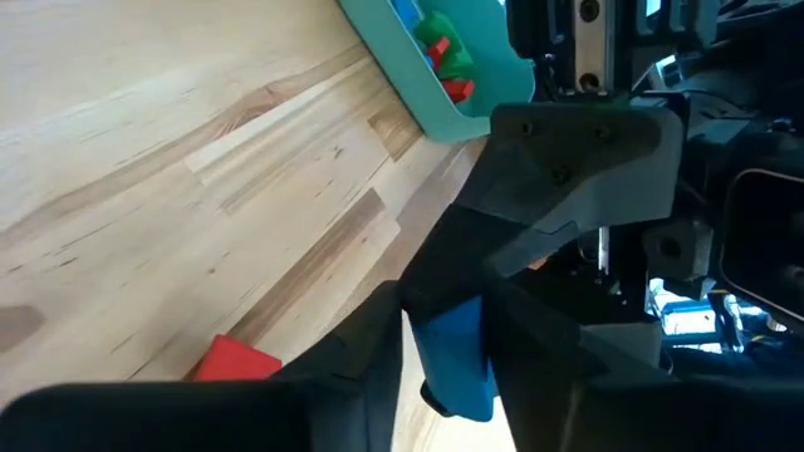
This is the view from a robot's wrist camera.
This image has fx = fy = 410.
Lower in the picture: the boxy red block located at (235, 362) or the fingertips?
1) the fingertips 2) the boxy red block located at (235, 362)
2)
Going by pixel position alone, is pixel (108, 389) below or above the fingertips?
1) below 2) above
1)
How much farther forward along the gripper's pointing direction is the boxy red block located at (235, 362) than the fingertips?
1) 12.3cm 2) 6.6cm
2)
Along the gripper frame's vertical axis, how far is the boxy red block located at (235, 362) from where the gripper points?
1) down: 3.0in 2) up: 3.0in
1)
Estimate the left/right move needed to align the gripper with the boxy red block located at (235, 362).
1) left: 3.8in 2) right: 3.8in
1)
